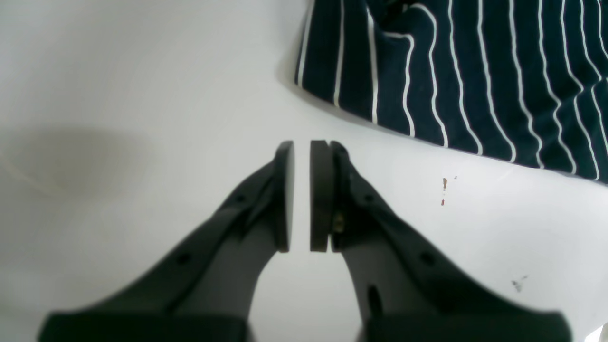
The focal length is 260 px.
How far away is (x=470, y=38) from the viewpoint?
207 millimetres

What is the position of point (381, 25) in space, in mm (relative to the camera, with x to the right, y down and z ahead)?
(54, -110, 190)

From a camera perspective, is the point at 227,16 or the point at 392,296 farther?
the point at 227,16

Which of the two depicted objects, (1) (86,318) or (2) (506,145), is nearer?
(1) (86,318)

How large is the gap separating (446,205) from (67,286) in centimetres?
28.6

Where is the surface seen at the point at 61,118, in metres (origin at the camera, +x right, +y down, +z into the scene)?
(-0.162, -0.036, 0.165)

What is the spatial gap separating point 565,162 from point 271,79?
0.903 ft

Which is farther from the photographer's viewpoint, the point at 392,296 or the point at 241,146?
the point at 241,146

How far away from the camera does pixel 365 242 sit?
81 mm

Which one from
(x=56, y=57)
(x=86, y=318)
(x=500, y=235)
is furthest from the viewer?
(x=500, y=235)

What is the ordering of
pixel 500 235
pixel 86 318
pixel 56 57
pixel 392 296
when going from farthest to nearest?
pixel 500 235 > pixel 56 57 > pixel 392 296 > pixel 86 318

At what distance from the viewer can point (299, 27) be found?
185mm

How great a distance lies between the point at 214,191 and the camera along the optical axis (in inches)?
7.19

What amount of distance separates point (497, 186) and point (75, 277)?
0.331 meters

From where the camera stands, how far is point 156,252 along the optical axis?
0.586 feet

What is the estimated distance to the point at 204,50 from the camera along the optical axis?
17.6 cm

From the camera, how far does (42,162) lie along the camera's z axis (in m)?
0.165

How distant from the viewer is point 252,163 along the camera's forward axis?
0.186 metres

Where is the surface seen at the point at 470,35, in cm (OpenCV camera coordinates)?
(13.1, -11.2, 20.7)

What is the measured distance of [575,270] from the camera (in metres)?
0.251

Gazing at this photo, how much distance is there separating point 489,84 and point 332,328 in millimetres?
239

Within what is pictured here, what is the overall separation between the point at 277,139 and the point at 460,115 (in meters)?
0.150

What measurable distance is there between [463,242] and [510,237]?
0.050 metres
